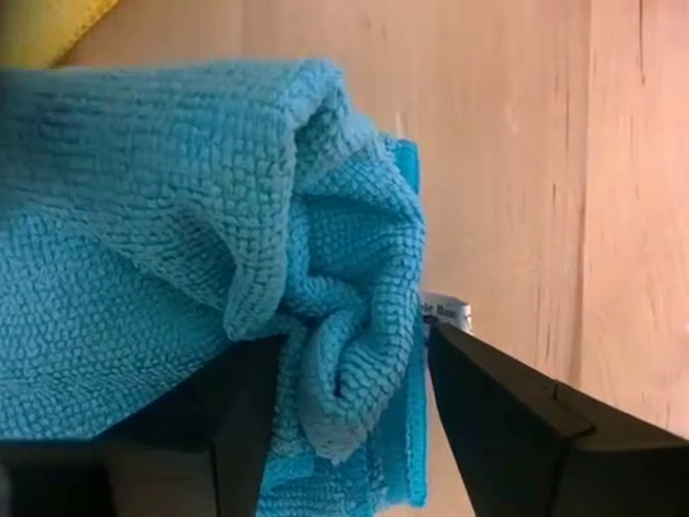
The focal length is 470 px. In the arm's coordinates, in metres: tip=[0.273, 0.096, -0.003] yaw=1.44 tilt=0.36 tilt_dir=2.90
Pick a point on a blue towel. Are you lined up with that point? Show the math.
Blue towel: at (191, 220)
Spot straight below the gripper: (363, 340)
Gap right in the image ≈ -0.035 m
Gap up in the image ≈ 0.026 m
Image right, in the arm's axes = (cos(yaw), sin(yaw)) = (cos(1.44), sin(1.44)) = (0.130, 0.991)
Image up, in the arm's axes = (-sin(yaw), cos(yaw)) = (-0.991, 0.130)
Move = gap right × image right + gap up × image up = -0.035 × (0.130, 0.991) + 0.026 × (-0.991, 0.130) = (-0.030, -0.031) m
Goal = tip + move = (0.273, 0.096) + (-0.030, -0.031) = (0.243, 0.065) m
Distance to move = √((-0.030)² + (-0.031)²) = 0.043 m
Lined up (within 0.02 m)? 0.043 ≥ 0.02, so no
